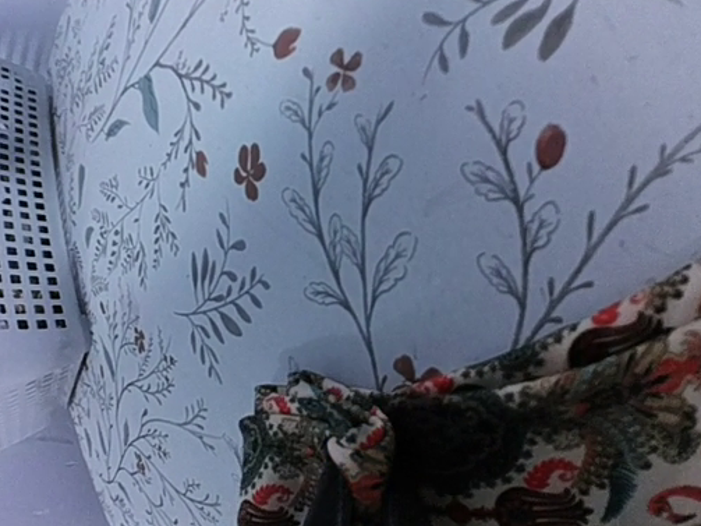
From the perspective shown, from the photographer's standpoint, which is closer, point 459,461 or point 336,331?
point 459,461

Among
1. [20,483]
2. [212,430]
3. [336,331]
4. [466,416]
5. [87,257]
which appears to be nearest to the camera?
[466,416]

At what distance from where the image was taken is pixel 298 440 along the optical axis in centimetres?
10.5

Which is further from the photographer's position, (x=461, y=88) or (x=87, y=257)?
(x=87, y=257)

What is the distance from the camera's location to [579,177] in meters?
0.073

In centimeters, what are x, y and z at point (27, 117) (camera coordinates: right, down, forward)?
(-27.1, -11.7, 32.1)

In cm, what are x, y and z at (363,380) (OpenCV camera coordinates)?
(0.3, 2.9, 11.4)

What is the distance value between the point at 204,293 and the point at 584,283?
0.129m

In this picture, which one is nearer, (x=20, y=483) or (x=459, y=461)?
(x=459, y=461)

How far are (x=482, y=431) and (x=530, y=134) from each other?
54 millimetres

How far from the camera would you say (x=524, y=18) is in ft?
0.250

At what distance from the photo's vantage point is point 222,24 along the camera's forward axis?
0.146m

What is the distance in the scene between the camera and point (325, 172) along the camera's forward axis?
4.57 inches

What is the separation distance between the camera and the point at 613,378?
0.063m

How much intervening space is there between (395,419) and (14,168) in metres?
0.341

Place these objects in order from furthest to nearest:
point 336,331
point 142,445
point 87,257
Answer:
1. point 87,257
2. point 142,445
3. point 336,331

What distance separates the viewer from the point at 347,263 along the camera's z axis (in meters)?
0.114

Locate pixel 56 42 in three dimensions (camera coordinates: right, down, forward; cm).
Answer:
(-28.2, -20.4, 35.9)

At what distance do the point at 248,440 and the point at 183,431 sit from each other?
0.320 ft

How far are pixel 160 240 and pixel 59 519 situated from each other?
0.409 metres

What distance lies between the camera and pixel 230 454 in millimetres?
166

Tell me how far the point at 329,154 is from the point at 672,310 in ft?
0.275

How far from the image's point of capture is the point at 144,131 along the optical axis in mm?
196
